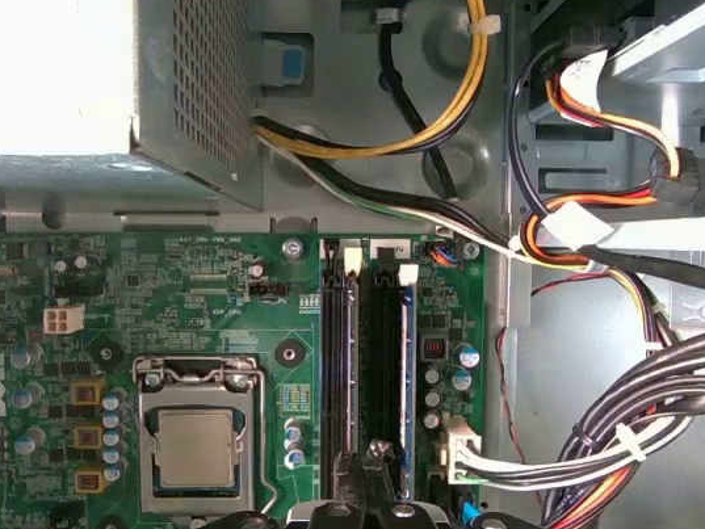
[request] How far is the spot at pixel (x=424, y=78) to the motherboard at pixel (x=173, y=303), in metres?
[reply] approx 0.142 m
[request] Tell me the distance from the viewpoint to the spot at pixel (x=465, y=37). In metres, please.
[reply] It's roughly 0.224 m from the lens.
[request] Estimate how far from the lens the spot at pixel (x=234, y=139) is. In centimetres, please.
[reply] Looks like 14.9 cm.
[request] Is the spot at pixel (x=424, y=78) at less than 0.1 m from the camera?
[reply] no
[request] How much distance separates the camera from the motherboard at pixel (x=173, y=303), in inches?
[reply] About 8.3 in.
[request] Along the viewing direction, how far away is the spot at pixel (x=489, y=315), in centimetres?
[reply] Approximately 22.7 cm.
